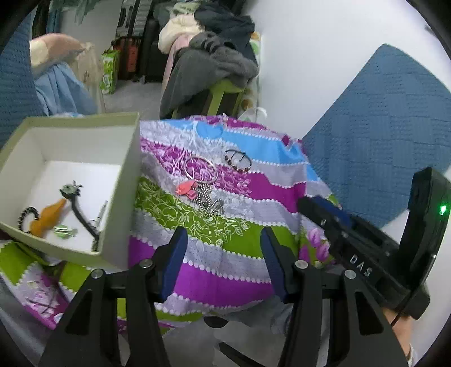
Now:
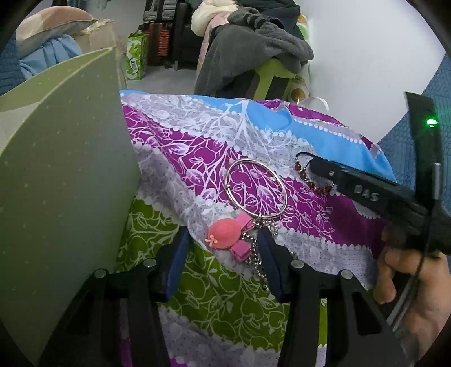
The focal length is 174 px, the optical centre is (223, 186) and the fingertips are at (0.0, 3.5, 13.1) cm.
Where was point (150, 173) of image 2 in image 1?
[147, 164]
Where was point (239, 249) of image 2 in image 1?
[190, 193]
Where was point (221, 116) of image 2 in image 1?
[181, 133]
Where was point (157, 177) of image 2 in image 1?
[150, 165]
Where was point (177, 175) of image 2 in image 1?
[160, 164]
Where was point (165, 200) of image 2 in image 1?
[154, 175]
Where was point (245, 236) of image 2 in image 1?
[193, 189]
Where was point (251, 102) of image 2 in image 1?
[200, 121]
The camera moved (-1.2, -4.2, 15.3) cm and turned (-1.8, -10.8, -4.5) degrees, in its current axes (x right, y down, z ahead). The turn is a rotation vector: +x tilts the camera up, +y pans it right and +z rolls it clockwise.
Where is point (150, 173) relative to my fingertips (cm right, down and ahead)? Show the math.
Same point in image 1: (147, 164)
Lens distortion: too large to triangulate
Depth by eye ≈ 12.5 cm
Right of the camera ≈ -5.6 cm
Down from the camera ≈ -1.0 cm
From the fingertips = (right, down, depth) - fingertips = (-5.6, -1.0, 12.5) - (0.0, 3.5, 13.1) = (-5.6, -4.5, -0.6) cm
Is that point where the fingertips would close? no
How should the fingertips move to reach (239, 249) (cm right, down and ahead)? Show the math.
Same point in image 1: (190, 193)
Lens distortion: small
With the camera's turn undone = (190, 193) rotated by (1.8, 10.8, 4.5) degrees = (223, 186)
Disparity in y = 186 - 249 = -63 px
Pixels from centre = 186 - 186 = 0 px
Depth = (focal length × move down - pixels from centre × move ahead) / disparity = (174 × (-4.2) - 0 × 15.3) / (-63) = (-730.8 - 0) / (-63) = -730.8 / (-63) = 11.6 cm
Right of the camera ≈ 1.1 cm
Down from the camera ≈ 4.4 cm
From the fingertips = (right, down, depth) - fingertips = (1.1, 4.4, 11.6) - (0.0, 3.5, 13.1) = (1.1, 0.9, -1.5) cm
Is that point where the fingertips would close? yes
